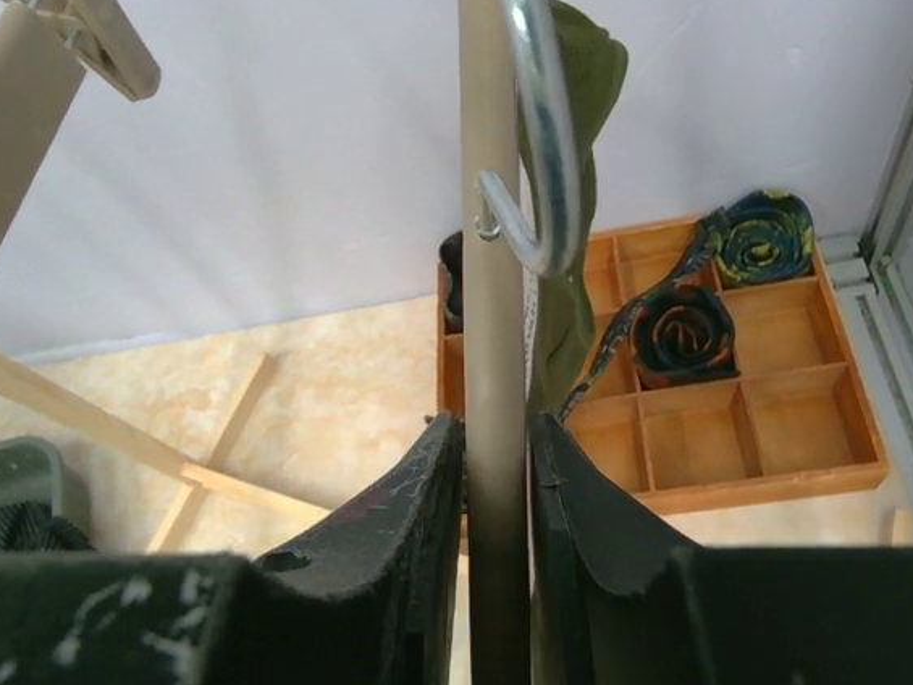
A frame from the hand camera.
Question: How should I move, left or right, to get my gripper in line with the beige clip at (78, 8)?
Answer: That's left.

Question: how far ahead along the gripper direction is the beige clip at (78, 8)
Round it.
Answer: Something like 15 centimetres.

